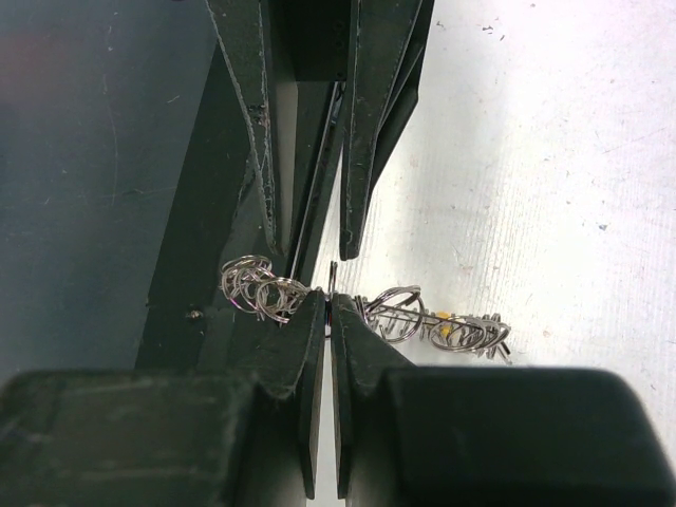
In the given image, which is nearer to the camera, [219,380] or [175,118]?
[219,380]

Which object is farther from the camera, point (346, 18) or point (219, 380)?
point (346, 18)

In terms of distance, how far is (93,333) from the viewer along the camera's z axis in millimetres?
412

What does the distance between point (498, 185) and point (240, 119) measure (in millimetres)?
250

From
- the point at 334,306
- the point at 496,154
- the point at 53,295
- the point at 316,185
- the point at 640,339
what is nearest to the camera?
the point at 334,306

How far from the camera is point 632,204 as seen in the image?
0.318 metres

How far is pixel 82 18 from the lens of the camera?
0.488m

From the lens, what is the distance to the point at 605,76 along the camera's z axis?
33.8 centimetres

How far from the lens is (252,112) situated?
12.0 centimetres

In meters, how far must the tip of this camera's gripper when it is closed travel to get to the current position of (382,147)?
0.062

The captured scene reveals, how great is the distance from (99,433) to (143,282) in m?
0.415

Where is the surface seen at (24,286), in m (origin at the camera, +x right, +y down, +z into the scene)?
(-0.333, 0.037, 0.440)

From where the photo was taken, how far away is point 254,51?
0.375ft

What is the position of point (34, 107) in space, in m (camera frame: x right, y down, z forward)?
(-0.353, -0.170, 0.481)

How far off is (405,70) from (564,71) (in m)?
0.279

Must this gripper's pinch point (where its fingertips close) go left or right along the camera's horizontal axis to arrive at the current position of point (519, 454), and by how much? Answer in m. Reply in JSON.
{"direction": "right", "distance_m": 0.016}

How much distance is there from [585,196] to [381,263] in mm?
170

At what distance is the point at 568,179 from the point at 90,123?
1.589ft

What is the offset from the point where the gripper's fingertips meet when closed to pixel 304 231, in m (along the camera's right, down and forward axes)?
(-0.025, -0.037, 0.229)

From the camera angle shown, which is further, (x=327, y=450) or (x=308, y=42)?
(x=327, y=450)

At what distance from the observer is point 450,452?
30 mm

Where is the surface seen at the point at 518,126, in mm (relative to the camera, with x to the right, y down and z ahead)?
(154, -106, 348)

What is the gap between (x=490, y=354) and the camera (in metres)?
0.321

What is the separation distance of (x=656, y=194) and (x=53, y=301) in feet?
1.837

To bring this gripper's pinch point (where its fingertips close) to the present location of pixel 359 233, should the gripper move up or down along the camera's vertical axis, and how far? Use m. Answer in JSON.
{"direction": "up", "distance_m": 0.024}

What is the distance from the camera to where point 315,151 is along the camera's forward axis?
390 millimetres

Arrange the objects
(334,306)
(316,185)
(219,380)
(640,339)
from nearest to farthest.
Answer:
(219,380)
(334,306)
(640,339)
(316,185)
